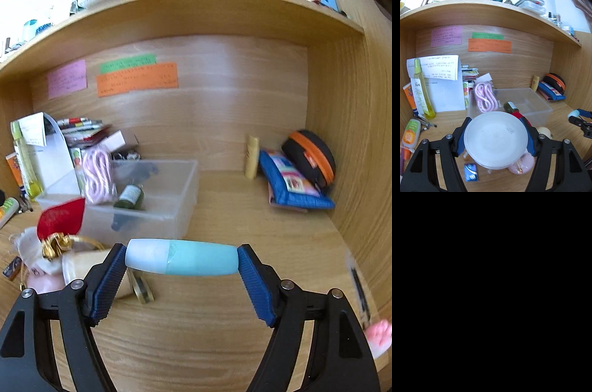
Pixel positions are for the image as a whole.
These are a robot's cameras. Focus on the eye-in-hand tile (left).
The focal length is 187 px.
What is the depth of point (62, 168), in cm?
37.0
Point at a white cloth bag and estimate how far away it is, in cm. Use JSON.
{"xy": [29, 244], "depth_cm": 17.8}
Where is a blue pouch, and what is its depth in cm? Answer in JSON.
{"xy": [289, 184], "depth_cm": 27.6}
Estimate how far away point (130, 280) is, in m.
0.184
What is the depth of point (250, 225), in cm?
28.8
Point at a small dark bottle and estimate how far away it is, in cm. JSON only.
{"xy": [131, 196], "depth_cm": 29.5}
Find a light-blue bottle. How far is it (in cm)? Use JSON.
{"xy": [182, 261], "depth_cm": 10.6}
